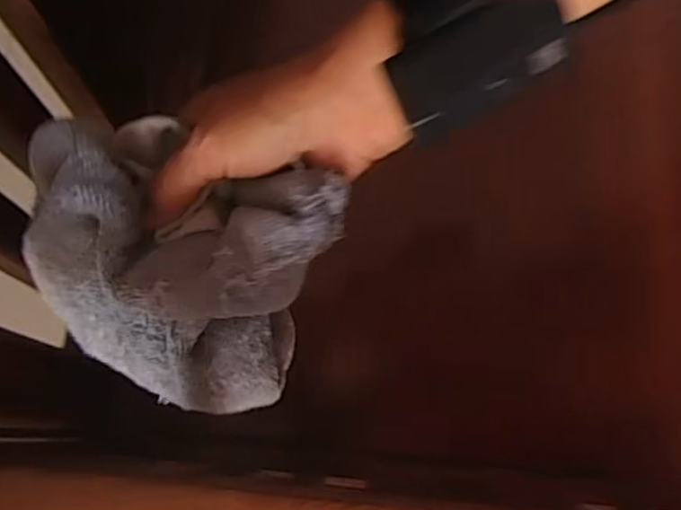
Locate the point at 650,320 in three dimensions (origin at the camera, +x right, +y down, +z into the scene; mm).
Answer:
(309, 65, 684)

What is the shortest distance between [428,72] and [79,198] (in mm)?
156

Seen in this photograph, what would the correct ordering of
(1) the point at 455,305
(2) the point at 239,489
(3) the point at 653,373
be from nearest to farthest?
(2) the point at 239,489, (3) the point at 653,373, (1) the point at 455,305

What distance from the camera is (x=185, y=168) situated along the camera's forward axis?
30.6 cm

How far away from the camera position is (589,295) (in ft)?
2.335

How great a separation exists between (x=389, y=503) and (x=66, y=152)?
0.661 ft

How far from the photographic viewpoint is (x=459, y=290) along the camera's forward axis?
29.65 inches

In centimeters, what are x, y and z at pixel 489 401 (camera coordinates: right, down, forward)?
(15.4, 15.2, 71.0)

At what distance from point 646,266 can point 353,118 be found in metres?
0.507

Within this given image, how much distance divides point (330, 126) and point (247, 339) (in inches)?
4.53

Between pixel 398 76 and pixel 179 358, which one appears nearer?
pixel 398 76

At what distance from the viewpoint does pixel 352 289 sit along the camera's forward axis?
2.540ft

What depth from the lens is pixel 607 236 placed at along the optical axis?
71.1cm

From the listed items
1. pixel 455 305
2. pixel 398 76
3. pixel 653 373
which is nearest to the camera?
pixel 398 76

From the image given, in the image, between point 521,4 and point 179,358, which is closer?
point 521,4

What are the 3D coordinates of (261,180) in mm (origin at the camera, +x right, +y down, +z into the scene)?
(-35, -34, 308)

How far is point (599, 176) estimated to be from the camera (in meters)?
0.710

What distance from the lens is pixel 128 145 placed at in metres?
0.324

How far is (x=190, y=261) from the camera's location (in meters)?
0.301

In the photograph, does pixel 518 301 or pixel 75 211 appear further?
pixel 518 301

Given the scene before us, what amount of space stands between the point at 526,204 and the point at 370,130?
0.477m

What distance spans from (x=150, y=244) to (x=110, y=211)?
29 mm

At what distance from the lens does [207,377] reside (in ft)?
1.103
